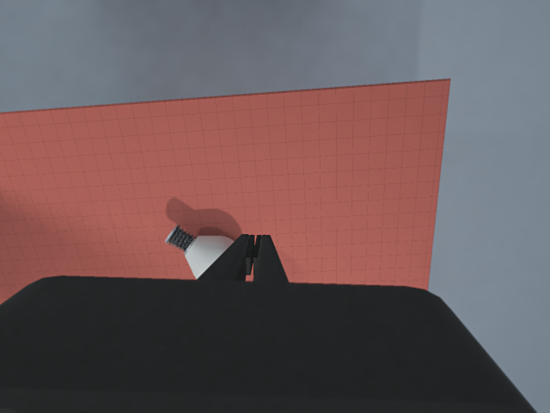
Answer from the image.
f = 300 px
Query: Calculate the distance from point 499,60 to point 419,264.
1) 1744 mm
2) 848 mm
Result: 2
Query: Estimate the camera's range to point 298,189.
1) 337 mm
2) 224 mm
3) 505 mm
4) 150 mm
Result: 1
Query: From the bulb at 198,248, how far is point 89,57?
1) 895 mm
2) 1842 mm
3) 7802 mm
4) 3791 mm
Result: 1
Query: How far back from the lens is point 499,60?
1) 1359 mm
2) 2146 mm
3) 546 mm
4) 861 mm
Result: 4
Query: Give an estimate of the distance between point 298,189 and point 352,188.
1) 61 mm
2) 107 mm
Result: 1
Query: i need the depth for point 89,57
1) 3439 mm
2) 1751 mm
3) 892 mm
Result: 3
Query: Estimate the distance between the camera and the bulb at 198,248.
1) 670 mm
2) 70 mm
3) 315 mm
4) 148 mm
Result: 3
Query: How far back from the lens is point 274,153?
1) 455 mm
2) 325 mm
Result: 2
